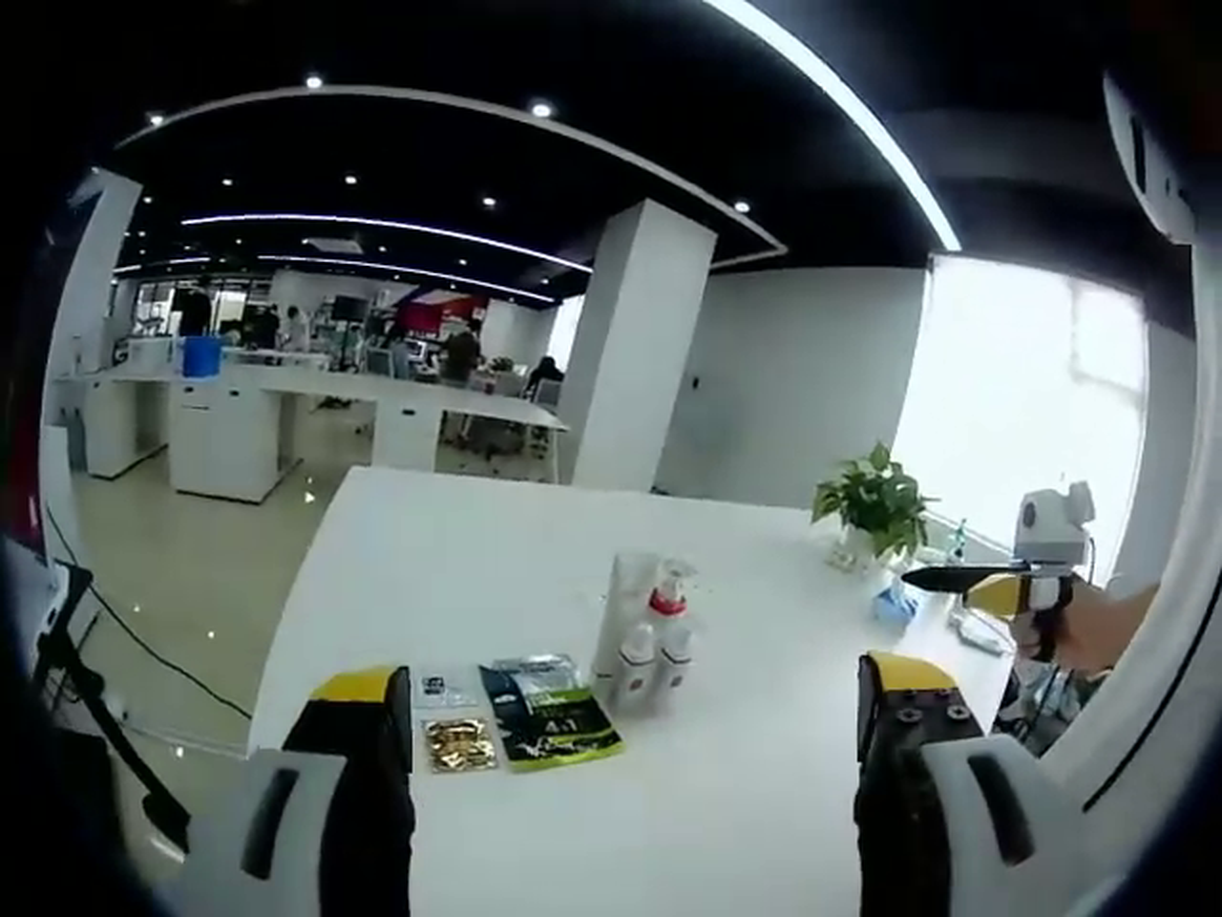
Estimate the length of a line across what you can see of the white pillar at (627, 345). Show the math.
Actual span ≈ 84.6 cm
Opposite edges: (578, 333), (685, 361)
Span in the image = sqrt((685 - 578)^2 + (361 - 333)^2) = 111 px
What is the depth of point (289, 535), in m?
1.558
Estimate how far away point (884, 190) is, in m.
1.604
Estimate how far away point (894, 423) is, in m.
2.172
